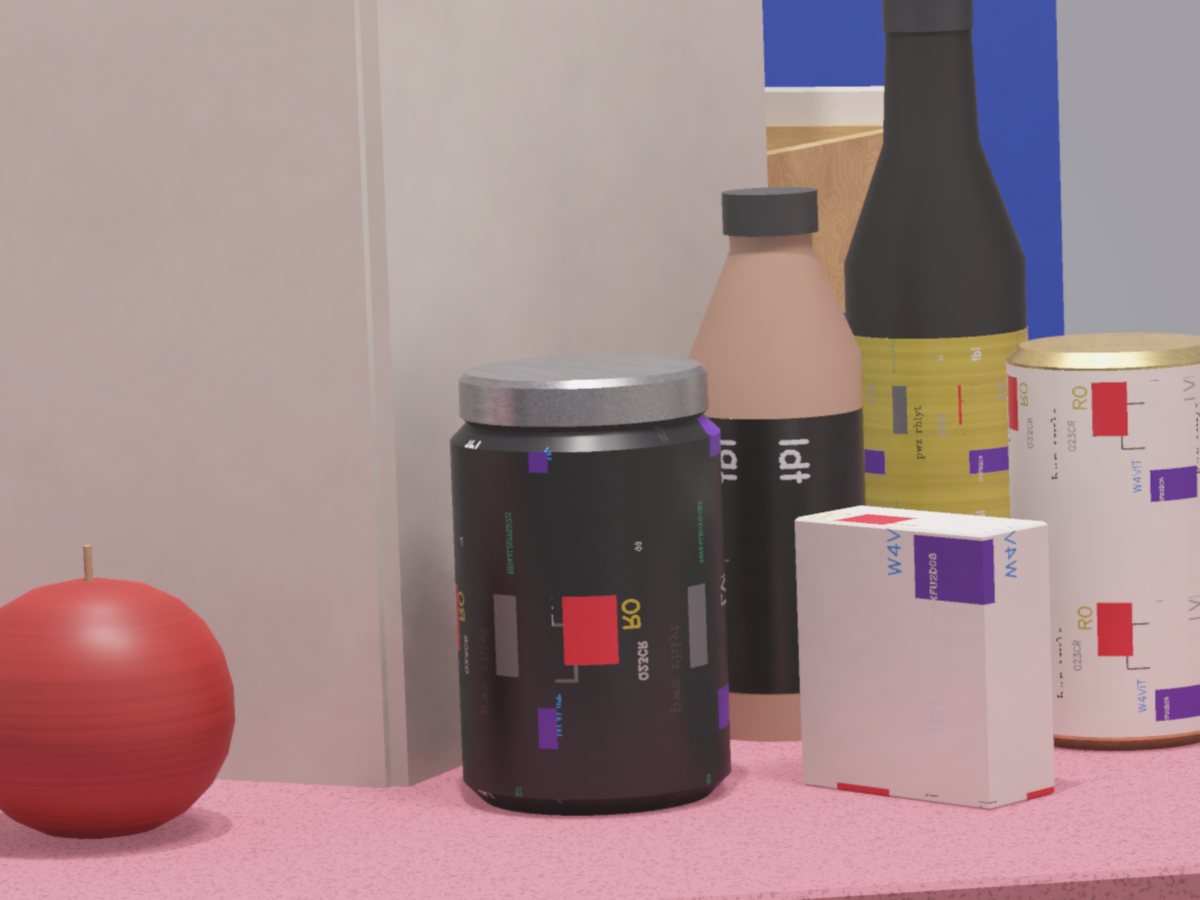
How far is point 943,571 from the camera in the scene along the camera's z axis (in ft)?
5.091

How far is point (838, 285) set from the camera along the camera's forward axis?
6.455 ft

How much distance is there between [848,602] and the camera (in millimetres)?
1578

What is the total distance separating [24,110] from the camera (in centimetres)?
164.3

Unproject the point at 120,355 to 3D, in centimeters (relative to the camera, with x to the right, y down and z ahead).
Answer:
(-14.6, -2.9, 163.9)

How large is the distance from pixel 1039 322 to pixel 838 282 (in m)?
1.859

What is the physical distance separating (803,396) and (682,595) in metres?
0.123

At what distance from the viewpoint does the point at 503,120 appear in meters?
1.669

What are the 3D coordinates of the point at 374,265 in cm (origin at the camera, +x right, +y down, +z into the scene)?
(-6.7, -5.5, 160.2)

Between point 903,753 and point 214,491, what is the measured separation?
0.228 metres

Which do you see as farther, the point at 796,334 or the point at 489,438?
the point at 796,334

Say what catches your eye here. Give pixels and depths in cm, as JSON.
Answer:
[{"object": "box", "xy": [925, 656], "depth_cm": 156.0}, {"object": "can", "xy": [1114, 529], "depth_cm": 162.5}]

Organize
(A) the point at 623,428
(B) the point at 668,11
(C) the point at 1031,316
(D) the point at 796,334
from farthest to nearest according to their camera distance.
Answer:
(C) the point at 1031,316 → (B) the point at 668,11 → (D) the point at 796,334 → (A) the point at 623,428

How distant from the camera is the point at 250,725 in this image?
1.637m

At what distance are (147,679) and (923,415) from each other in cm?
33.6

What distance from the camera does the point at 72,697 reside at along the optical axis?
151.7 centimetres

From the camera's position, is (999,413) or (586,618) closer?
(586,618)

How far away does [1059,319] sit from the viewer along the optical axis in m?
3.814
